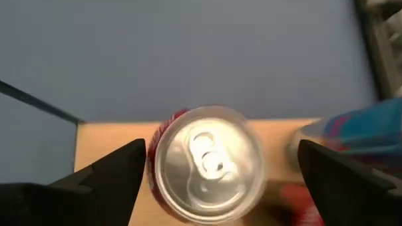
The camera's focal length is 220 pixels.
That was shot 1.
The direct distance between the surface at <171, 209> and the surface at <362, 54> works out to 40.2 cm.
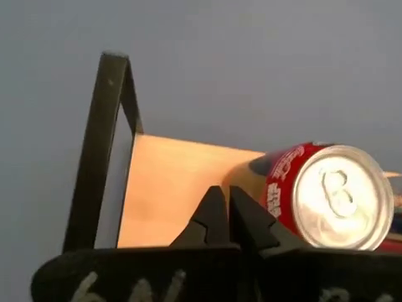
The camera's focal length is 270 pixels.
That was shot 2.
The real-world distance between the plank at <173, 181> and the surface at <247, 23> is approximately 22.8 cm.
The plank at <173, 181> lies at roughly 23.6 cm from the camera.
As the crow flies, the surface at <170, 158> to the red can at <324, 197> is 14.0 cm.
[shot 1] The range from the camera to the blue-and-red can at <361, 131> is 14.0 cm.
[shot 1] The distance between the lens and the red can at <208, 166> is 9.9 cm.
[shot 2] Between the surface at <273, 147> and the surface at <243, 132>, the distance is 3.9 cm.
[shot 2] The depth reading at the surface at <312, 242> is 12.3 cm.
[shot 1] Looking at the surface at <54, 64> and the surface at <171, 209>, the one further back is the surface at <54, 64>.
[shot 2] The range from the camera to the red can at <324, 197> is 13.0 cm.
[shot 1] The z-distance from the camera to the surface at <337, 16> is 36.5 cm.
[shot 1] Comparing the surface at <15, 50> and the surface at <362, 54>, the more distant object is the surface at <362, 54>.
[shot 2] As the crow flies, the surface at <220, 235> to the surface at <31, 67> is 29.3 cm.
